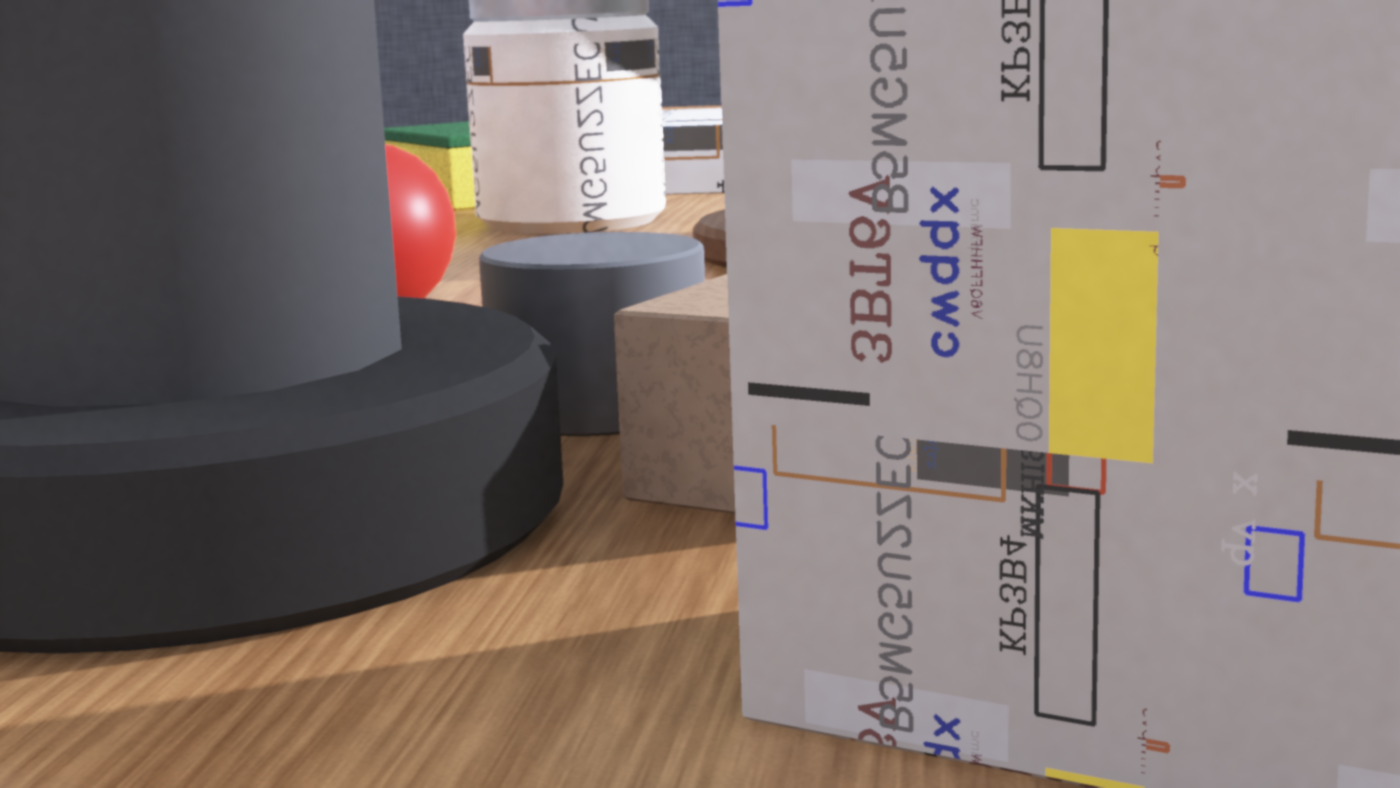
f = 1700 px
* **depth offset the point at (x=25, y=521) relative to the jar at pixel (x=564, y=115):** -46.0 centimeters.
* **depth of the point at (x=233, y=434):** 27.2 centimeters.
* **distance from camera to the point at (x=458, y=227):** 77.8 centimeters.
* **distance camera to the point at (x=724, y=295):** 35.0 centimeters.
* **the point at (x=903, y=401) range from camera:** 21.7 centimeters.
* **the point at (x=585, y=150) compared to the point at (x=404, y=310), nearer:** The point at (x=404, y=310).
